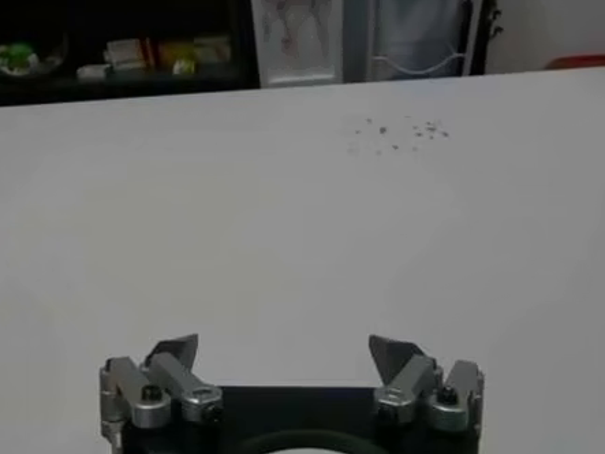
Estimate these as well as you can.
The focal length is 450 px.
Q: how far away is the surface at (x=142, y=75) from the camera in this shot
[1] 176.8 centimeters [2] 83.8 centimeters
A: 1
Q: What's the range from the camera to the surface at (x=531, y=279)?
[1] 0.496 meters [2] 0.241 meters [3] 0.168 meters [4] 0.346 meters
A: 4
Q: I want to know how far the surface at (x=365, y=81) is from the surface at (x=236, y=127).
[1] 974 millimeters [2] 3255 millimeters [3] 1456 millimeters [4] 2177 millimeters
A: 3
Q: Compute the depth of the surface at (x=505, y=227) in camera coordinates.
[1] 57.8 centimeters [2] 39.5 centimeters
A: 2
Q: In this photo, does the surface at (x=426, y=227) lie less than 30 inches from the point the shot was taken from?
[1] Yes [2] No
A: 1
